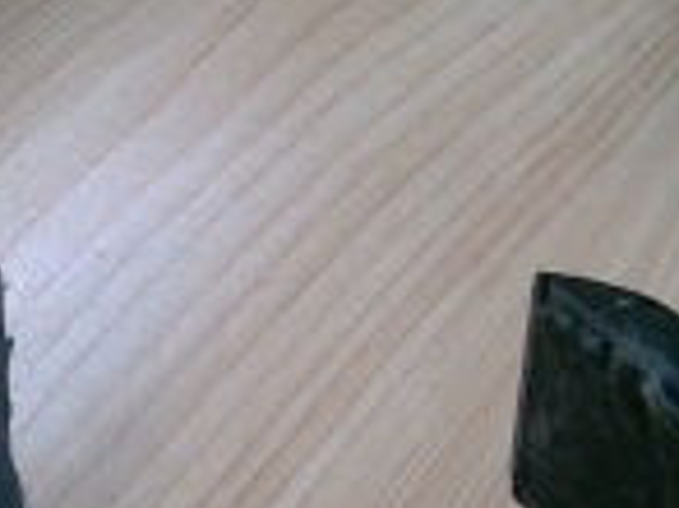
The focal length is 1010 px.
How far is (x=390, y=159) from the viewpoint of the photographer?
0.213 meters

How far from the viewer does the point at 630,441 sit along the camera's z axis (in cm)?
8.7

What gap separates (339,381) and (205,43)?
0.248 feet

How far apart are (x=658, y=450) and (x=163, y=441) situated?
9.3 centimetres

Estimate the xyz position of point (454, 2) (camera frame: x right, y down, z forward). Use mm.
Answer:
(25, -59, 248)

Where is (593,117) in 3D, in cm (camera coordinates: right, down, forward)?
(5.7, -3.1, 24.8)

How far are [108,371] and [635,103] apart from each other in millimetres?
155

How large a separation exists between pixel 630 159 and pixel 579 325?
6.29 inches

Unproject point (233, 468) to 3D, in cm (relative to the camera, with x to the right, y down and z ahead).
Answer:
(-1.8, 3.5, 16.2)

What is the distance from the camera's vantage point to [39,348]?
6.16 inches

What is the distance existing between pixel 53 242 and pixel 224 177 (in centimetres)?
3.8

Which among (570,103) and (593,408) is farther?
(570,103)

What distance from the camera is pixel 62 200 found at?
17.3cm

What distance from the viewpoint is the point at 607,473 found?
90 millimetres

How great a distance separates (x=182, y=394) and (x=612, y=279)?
10.3 centimetres

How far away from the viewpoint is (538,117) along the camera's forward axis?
0.787 ft

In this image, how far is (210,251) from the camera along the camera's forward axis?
0.181m

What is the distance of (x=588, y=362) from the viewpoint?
3.66 inches

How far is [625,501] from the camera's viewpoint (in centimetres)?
8.8
